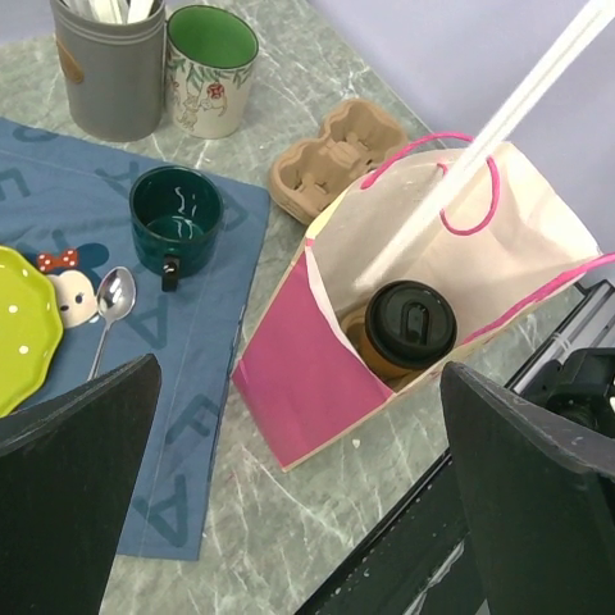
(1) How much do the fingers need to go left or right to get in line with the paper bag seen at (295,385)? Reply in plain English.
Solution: It comes to 1.3 centimetres to the left.
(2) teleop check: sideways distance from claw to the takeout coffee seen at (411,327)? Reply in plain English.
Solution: From here, 8.9 centimetres to the right.
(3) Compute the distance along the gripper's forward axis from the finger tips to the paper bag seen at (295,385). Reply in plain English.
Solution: The paper bag seen at (295,385): 11.4 centimetres.
